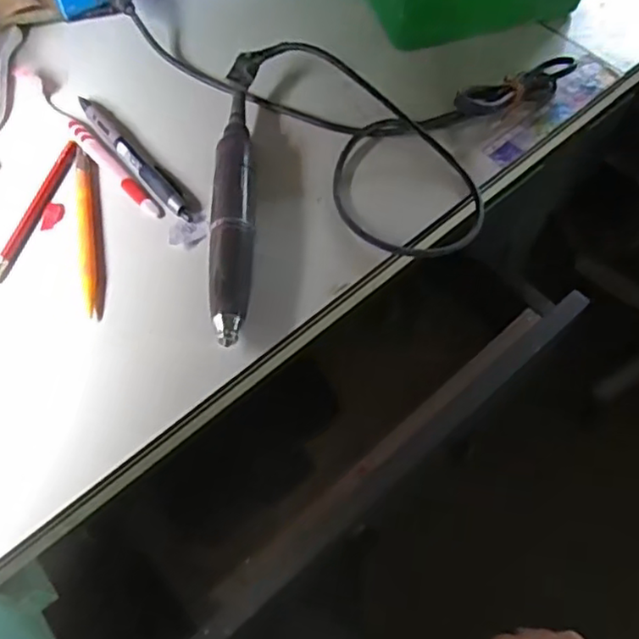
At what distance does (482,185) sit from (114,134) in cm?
25.3

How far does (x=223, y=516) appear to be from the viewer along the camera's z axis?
1.584 ft

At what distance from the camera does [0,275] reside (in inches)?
15.36

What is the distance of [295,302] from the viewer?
0.384m

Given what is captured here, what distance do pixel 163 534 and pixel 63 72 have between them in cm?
35.3

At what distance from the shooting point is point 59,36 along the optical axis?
0.519 metres

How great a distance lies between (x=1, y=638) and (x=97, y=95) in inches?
14.14

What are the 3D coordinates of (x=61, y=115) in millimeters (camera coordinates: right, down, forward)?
(-188, -149, 469)

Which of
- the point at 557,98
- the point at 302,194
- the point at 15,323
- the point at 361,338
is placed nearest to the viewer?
the point at 15,323

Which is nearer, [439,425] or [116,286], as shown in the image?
[116,286]

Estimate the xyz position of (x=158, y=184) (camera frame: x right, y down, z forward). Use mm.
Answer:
(-105, -88, 419)

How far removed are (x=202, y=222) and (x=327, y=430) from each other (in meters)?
0.209

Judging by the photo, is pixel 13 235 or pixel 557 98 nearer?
pixel 13 235

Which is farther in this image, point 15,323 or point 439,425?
point 439,425

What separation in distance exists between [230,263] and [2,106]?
0.747ft

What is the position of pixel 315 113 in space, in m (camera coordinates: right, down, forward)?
(-0.003, -0.148, 0.461)

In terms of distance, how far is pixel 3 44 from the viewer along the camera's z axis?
0.489 meters

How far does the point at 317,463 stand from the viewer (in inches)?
20.33

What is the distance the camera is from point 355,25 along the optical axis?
0.533m

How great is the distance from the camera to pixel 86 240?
40.5 centimetres

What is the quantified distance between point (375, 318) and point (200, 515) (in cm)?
22.4

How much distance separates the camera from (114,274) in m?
0.395

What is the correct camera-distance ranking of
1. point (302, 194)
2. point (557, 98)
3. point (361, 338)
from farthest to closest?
point (361, 338)
point (557, 98)
point (302, 194)
